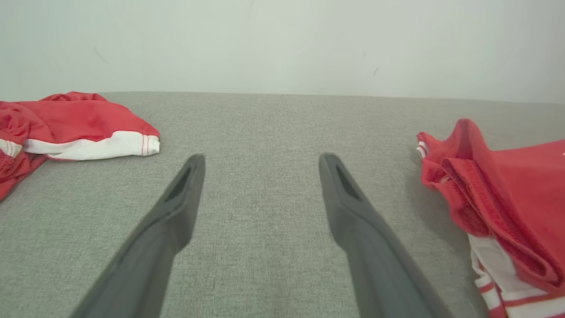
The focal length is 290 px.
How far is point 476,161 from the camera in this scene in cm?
23.5

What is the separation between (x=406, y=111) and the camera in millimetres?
418

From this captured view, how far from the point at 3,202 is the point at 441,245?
368 millimetres

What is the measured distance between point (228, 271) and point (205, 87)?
1.600 feet

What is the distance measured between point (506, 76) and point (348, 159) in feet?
1.948

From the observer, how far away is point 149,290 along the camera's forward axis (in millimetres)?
64

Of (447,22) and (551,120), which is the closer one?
(551,120)

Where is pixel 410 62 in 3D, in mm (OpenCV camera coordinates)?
(272, -207, 621)

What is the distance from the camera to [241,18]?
541mm

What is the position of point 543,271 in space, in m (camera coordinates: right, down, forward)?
(0.155, 0.067, 0.174)

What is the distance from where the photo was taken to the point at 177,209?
0.262 ft

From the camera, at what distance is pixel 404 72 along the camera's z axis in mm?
632

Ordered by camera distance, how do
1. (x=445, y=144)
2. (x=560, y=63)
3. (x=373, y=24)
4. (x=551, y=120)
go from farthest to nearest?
(x=560, y=63)
(x=373, y=24)
(x=551, y=120)
(x=445, y=144)

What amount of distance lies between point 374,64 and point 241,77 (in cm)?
28.6

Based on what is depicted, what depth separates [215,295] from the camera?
0.179 meters

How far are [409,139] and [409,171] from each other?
67mm

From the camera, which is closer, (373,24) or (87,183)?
(87,183)

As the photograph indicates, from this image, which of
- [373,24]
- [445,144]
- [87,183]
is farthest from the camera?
[373,24]

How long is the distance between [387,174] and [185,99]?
0.297 metres

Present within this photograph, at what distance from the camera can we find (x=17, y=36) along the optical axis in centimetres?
50.5

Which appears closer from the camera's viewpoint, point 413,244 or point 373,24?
point 413,244

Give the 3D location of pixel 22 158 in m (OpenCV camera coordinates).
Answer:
(-0.249, 0.000, 0.243)

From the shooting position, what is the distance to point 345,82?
629 millimetres
